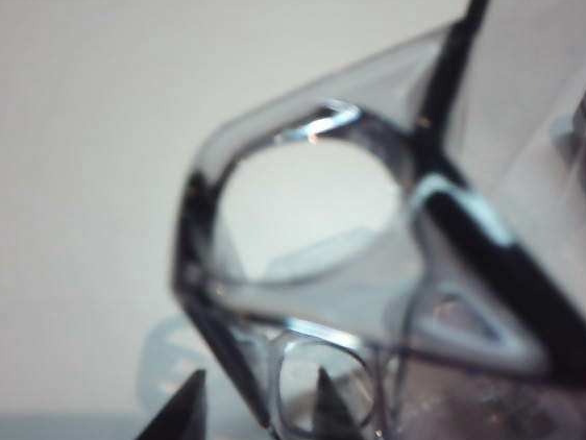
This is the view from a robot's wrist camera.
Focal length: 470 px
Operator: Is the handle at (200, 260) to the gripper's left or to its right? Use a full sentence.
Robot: Relative to the end effector, the handle at (200, 260) falls on the left.
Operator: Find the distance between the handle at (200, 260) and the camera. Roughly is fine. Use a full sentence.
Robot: The depth of the handle at (200, 260) is 15 centimetres.
